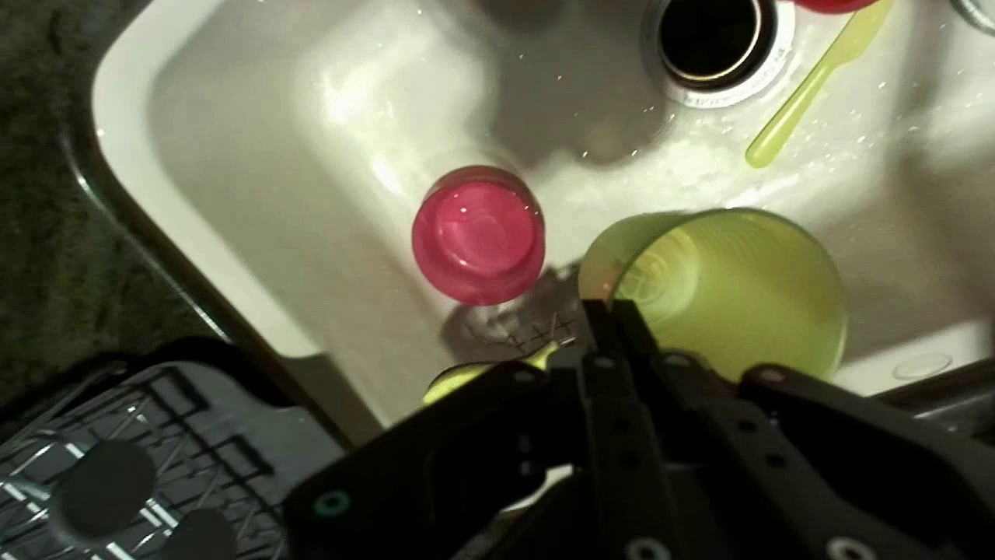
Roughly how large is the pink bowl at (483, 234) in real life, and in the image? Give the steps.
Real size ≈ 13.0 cm
Edges: (478, 166), (478, 306)
Size in pixels = 306 − 166 = 140 px
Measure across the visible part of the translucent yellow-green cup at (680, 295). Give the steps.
Real size ≈ 8.7 cm
Edges: (579, 295), (844, 295)
Size in pixels = 844 − 579 = 265 px
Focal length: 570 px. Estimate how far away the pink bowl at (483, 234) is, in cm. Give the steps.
Distance = focal length × real size / size in pixels = 570 × 13.0 / 140 = 52.9 cm
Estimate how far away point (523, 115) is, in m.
0.494
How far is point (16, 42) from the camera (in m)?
0.300
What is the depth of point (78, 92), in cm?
32.1
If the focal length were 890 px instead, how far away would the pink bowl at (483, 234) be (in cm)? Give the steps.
Distance = focal length × real size / size in pixels = 890 × 13.0 / 140 = 82.6 cm
